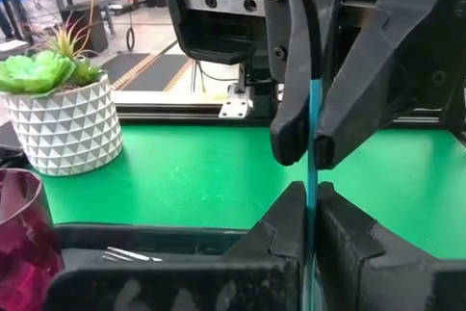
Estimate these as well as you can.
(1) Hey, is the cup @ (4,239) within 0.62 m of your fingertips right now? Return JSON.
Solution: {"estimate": true}
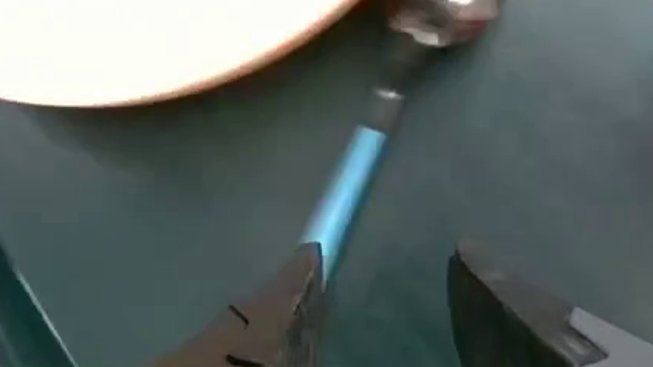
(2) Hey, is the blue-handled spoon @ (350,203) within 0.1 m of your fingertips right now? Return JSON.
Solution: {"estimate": true}
